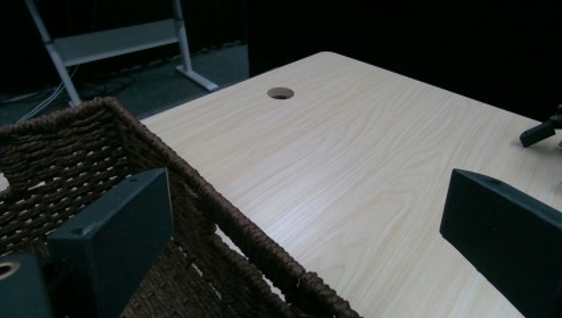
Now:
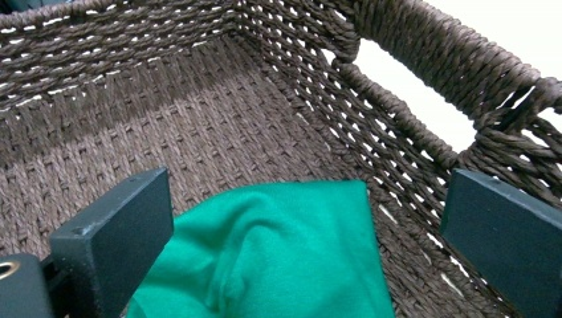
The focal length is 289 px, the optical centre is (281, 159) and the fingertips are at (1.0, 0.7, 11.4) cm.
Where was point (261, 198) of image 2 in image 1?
out of view
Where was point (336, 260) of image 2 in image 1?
out of view
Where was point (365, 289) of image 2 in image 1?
out of view
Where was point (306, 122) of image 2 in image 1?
[200, 273]
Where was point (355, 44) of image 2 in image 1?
[209, 223]
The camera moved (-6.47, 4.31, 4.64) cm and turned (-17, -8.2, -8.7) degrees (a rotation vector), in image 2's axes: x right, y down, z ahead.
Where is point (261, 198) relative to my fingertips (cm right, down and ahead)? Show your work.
Same point in image 1: out of view, so can't triangulate
Depth by eye ≈ 14.8 cm
Right of the camera = (x - centre x) × depth / focal length = (261 - 281) × 14.8 / 289 = -1.0 cm
Down from the camera = (y - centre y) × depth / focal length = (198 - 159) × 14.8 / 289 = 2.0 cm
Offset = (right, down, depth) - fingertips = (-1.0, 2.0, 14.8) - (1.0, 0.7, 11.4) = (-2.0, 1.3, 3.4) cm
Between the fingers? no
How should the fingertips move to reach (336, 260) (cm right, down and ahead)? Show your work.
Same point in image 1: out of view, so can't triangulate
Depth by eye ≈ 12.9 cm
Right of the camera = (x - centre x) × depth / focal length = (336 - 281) × 12.9 / 289 = 2.5 cm
Down from the camera = (y - centre y) × depth / focal length = (260 - 159) × 12.9 / 289 = 4.5 cm
Offset = (right, down, depth) - fingertips = (2.5, 4.5, 12.9) - (1.0, 0.7, 11.4) = (1.5, 3.8, 1.5) cm
Between the fingers? no
